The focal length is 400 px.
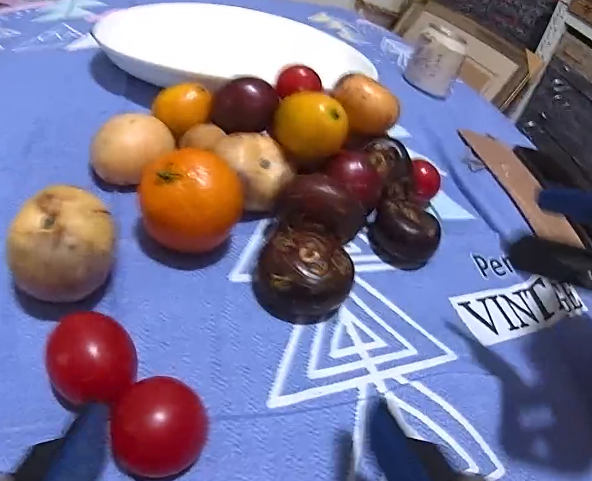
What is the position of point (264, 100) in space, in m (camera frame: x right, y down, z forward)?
(-0.015, -0.078, 0.211)

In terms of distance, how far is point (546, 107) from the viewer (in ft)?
3.684

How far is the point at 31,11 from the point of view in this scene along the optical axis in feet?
1.333

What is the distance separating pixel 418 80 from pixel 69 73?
1.321 feet

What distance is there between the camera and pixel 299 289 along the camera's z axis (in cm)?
15.8

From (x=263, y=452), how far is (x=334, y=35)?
23.29 inches

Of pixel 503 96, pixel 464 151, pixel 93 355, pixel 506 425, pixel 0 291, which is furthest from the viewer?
pixel 503 96

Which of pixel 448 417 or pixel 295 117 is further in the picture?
pixel 295 117

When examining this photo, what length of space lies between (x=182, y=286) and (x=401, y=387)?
0.335 ft

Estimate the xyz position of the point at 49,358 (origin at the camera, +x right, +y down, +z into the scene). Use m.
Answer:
(-0.076, 0.035, 0.102)

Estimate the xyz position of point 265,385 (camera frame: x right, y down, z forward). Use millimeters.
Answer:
(-11, 54, 141)

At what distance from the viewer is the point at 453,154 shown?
0.351m

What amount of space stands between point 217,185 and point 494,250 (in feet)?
0.659

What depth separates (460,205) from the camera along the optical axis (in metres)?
0.285

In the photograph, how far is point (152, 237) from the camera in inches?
6.97

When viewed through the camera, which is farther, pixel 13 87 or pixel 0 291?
pixel 13 87

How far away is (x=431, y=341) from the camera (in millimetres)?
178

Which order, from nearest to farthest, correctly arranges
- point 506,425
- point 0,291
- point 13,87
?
1. point 0,291
2. point 506,425
3. point 13,87

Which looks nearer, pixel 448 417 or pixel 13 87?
pixel 448 417

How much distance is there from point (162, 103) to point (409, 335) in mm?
184

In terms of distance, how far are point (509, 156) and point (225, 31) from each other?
1.138 ft

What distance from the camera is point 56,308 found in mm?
135

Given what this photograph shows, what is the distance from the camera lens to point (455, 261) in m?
0.234
